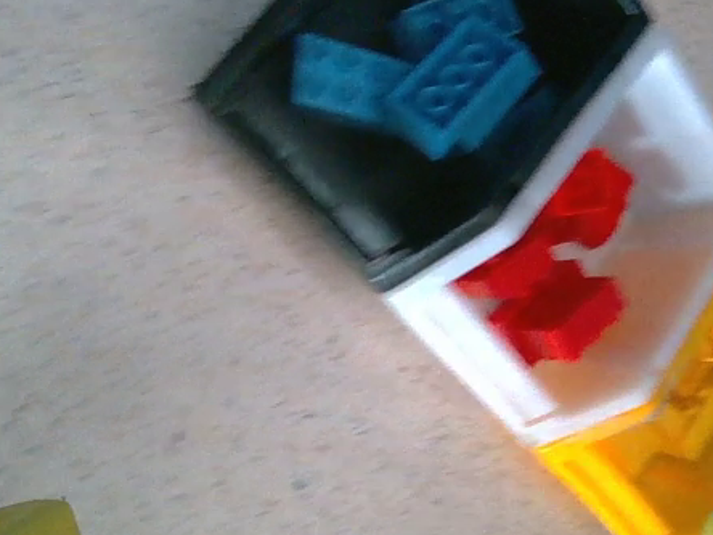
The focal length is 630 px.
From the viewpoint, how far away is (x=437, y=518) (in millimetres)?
332

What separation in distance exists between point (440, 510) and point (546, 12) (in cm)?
26.8

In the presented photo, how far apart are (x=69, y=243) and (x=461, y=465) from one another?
0.23 meters

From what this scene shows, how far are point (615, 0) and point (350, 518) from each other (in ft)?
0.93

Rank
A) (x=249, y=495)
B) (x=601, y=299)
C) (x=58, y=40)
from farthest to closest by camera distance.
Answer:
(x=601, y=299) > (x=249, y=495) > (x=58, y=40)

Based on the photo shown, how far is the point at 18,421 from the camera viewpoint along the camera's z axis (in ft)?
0.83

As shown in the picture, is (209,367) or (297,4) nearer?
(297,4)

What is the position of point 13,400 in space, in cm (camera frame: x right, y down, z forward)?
(-13.9, 5.4, 25.3)

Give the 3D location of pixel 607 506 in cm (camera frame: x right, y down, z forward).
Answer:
(14.2, 13.5, 33.8)

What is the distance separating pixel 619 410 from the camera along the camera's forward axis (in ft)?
0.97

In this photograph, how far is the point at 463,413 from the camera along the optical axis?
0.34m

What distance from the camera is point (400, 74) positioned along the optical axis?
302 millimetres

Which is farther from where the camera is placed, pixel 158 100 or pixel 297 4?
pixel 158 100

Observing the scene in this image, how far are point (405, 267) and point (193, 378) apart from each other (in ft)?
0.35

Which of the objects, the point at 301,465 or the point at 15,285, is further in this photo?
the point at 301,465

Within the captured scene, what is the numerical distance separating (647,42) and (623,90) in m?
0.03

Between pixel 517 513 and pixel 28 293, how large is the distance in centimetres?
28.3

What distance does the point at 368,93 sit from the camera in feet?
0.97

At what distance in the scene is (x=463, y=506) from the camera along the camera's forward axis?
0.34m

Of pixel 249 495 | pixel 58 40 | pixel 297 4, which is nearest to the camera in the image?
pixel 297 4

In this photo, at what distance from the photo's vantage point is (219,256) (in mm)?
290

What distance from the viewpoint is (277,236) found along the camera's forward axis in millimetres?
302

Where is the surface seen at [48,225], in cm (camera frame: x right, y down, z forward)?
(-12.6, -1.7, 26.2)
